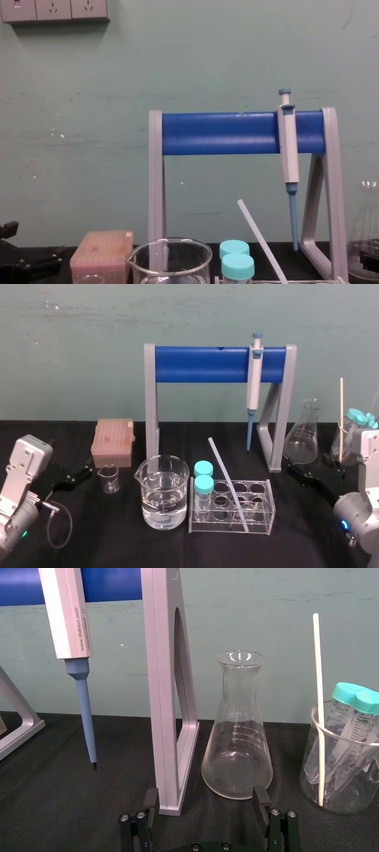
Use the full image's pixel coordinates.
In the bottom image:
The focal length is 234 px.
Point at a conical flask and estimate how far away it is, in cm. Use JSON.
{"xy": [237, 739], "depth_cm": 22.4}
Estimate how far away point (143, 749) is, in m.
0.344
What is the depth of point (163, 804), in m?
0.240
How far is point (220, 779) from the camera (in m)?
0.248
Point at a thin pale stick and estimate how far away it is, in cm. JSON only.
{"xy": [320, 698], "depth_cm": 22.9}
